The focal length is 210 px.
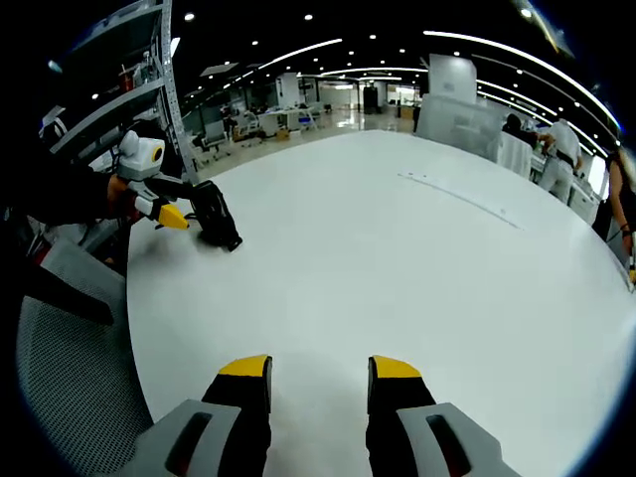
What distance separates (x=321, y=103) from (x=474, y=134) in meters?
4.983

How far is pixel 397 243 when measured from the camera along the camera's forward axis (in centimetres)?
26.2

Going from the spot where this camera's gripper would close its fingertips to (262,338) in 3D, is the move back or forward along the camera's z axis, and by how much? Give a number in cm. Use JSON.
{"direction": "forward", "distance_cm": 5.3}

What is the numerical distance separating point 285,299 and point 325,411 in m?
0.118

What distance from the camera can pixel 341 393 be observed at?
13.9 centimetres

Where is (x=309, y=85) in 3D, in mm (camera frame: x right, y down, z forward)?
(-305, -4686, 4518)

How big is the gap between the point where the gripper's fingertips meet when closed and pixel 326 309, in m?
0.074

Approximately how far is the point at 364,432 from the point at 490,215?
41.2 centimetres

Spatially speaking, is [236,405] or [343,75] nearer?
[236,405]

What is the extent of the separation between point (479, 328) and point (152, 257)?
1.576ft

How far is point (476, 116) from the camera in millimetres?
656

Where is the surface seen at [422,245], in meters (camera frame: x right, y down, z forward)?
(0.135, -0.010, 0.256)

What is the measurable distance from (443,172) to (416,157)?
12.3 cm

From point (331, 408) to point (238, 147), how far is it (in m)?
4.785

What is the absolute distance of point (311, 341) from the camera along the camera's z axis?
17.5cm

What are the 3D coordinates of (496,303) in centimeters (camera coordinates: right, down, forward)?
(20.3, 5.8, 17.5)

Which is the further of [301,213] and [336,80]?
[336,80]

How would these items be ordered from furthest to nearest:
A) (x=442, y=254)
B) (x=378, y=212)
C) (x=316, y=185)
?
1. (x=316, y=185)
2. (x=378, y=212)
3. (x=442, y=254)

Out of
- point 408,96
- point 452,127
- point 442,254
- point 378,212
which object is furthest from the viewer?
point 408,96

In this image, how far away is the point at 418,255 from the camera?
0.243m

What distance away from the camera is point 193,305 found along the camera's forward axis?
0.210 metres

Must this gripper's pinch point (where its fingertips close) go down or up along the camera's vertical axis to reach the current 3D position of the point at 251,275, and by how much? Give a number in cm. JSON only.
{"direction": "up", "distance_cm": 3.5}

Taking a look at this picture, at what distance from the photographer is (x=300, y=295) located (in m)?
0.214

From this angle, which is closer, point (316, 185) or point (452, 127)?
point (316, 185)

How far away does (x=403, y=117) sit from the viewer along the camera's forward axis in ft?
15.045

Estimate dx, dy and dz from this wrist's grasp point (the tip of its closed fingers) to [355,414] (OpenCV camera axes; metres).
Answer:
(0.022, 0.060, -0.002)

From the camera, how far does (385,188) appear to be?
1.255ft
